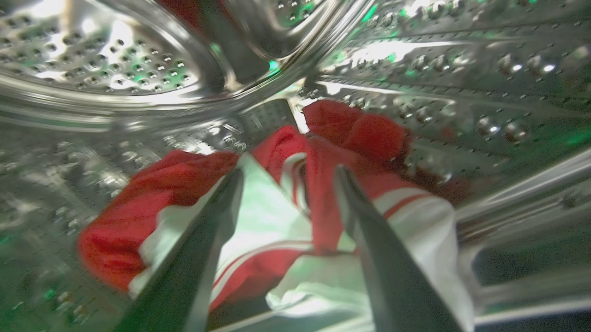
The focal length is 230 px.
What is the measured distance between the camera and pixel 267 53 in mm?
295
